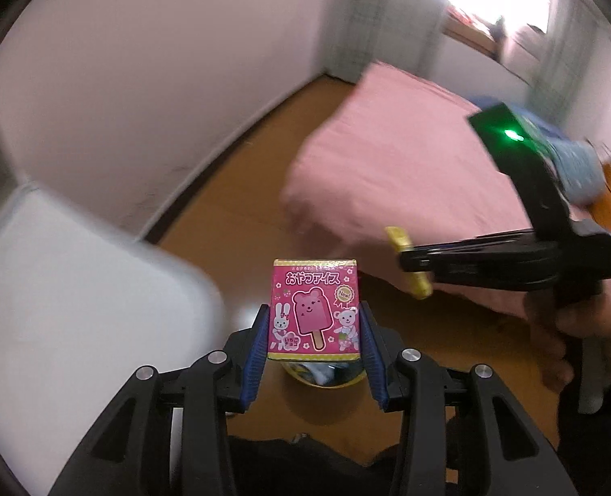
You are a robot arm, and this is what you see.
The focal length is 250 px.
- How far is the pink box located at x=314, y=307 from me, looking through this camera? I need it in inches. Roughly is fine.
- approximately 4 inches
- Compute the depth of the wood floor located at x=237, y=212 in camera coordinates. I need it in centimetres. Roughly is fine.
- approximately 107 centimetres
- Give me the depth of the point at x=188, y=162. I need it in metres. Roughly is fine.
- approximately 0.95 metres
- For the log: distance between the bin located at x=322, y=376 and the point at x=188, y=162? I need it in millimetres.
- approximately 977 millimetres
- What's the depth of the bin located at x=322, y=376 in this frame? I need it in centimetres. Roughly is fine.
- approximately 66 centimetres
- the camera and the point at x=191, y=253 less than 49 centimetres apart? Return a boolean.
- false
